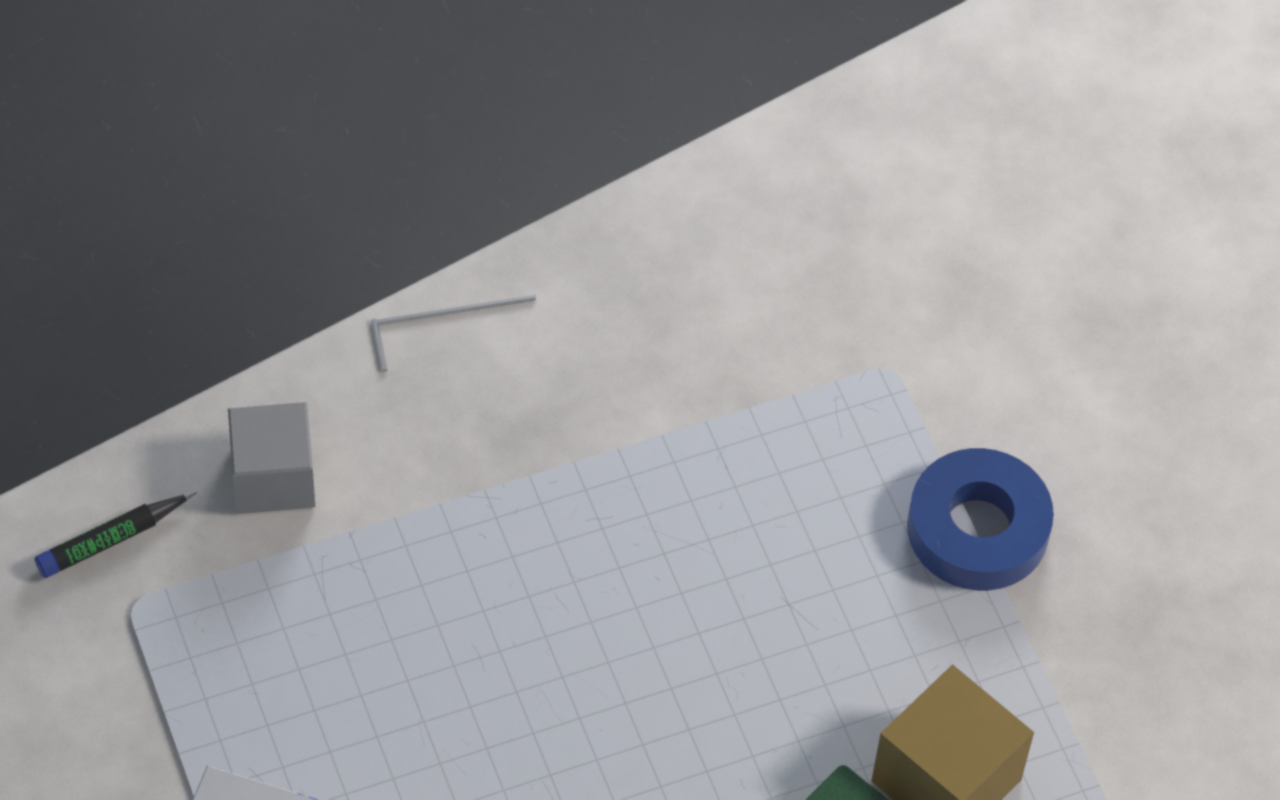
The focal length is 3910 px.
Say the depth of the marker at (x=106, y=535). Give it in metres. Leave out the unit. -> 1.90
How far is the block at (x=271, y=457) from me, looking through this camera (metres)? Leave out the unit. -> 1.90
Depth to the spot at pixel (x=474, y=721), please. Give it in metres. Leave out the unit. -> 1.87
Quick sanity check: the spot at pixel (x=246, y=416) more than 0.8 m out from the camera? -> Yes.
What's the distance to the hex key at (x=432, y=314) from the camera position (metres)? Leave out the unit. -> 1.99
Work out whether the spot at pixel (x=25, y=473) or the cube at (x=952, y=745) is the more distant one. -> spot at pixel (x=25, y=473)
